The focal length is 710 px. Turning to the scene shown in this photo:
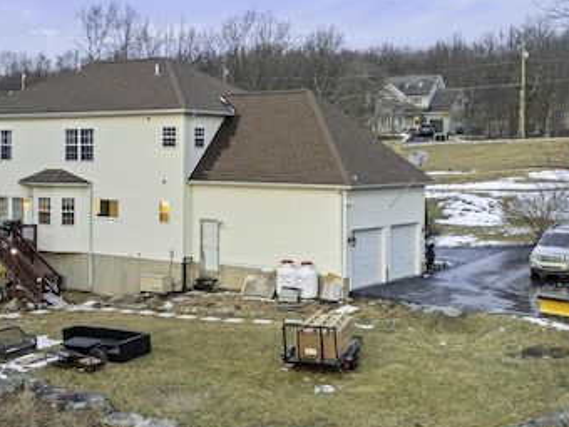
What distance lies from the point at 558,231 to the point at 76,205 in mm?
18159

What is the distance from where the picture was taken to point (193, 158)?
26.3 m

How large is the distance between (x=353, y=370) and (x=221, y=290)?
33.5 ft

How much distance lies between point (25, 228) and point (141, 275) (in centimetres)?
526

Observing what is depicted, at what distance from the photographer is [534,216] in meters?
35.7

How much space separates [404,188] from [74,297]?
42.6 ft

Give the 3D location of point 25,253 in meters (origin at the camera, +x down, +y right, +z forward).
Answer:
(1.58, -10.15, 27.23)

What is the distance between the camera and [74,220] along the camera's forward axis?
2757 centimetres

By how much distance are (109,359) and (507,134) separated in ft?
208

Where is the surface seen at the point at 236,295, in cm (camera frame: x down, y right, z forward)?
(279, -164, 2433)

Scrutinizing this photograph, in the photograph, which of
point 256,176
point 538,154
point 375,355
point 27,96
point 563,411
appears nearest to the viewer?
point 563,411

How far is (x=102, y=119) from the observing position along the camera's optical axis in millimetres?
26997

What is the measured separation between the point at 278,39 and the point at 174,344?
5223 centimetres

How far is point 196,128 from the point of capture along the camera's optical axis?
26.3 metres

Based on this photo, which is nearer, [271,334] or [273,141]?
[271,334]

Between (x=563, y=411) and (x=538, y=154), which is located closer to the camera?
(x=563, y=411)

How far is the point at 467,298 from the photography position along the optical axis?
22643mm

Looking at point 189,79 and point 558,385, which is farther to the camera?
point 189,79

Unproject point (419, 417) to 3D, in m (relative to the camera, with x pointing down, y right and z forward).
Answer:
(3.68, 2.40, 13.30)

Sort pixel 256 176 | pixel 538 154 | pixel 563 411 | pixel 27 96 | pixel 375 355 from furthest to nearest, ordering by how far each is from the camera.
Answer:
pixel 538 154
pixel 27 96
pixel 256 176
pixel 375 355
pixel 563 411

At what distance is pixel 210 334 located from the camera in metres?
19.3

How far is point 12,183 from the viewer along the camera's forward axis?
94.6ft

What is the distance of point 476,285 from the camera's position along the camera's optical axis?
25.0 metres
